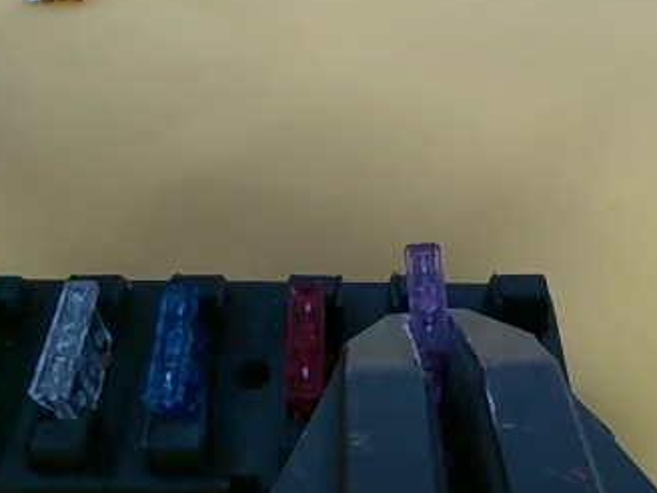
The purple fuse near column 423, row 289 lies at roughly 102 millimetres from the camera.
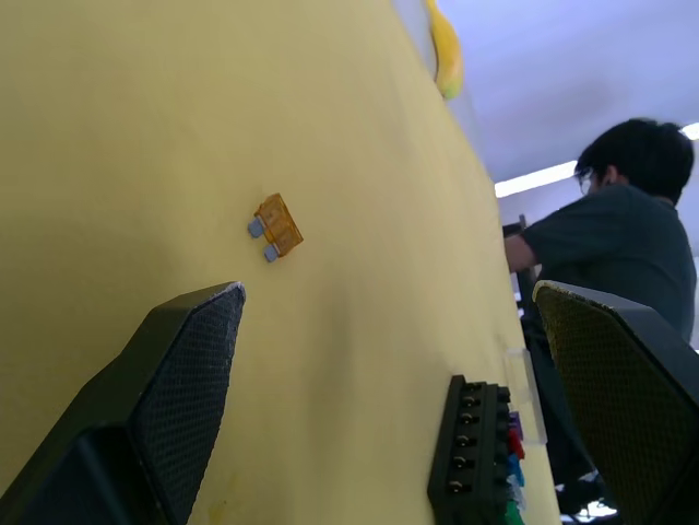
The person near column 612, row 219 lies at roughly 917 millimetres from the camera.
